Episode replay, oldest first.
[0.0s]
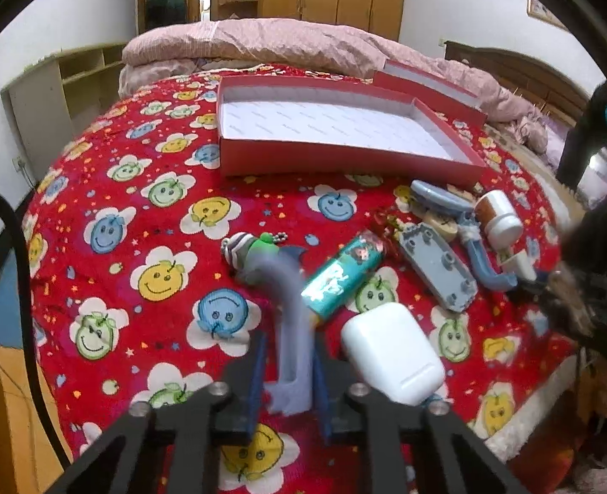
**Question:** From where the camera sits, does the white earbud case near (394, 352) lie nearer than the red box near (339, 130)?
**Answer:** yes

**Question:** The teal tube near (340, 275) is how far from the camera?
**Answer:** 141 mm

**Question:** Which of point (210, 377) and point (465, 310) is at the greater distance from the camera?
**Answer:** point (465, 310)

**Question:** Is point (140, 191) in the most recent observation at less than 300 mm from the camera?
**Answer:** yes

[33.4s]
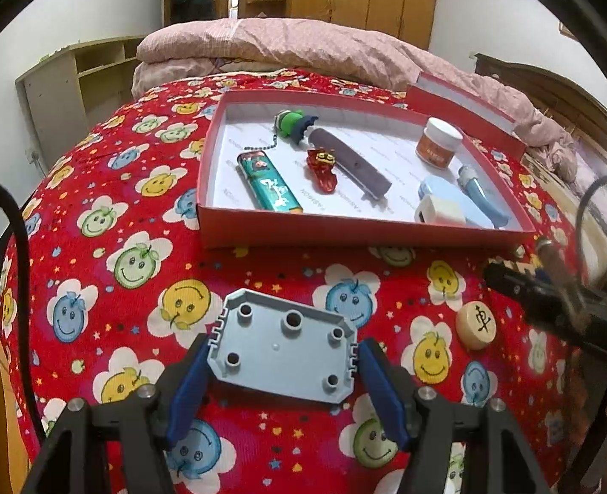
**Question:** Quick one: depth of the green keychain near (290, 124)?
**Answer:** 215 mm

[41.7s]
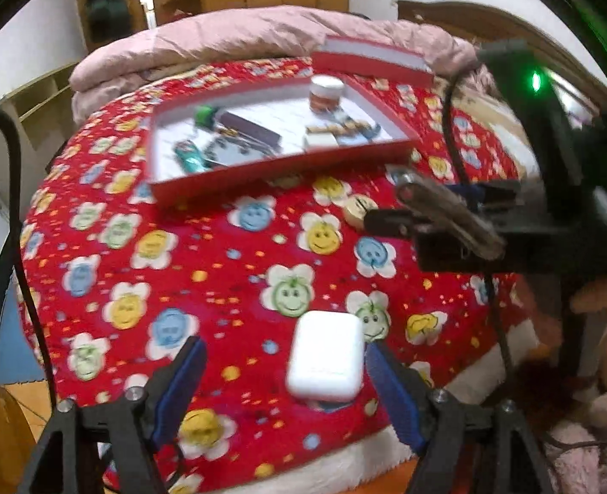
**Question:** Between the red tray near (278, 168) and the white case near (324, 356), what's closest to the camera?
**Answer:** the white case

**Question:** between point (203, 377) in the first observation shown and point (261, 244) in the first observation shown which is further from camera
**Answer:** point (261, 244) in the first observation shown

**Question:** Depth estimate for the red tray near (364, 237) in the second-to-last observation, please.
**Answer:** 150 mm

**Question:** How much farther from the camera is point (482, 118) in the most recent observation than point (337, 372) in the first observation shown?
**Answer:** 391 mm

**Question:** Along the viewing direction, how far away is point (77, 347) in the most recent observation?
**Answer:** 129 mm

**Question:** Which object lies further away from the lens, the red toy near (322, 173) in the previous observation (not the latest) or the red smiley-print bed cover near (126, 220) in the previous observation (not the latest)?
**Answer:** the red toy

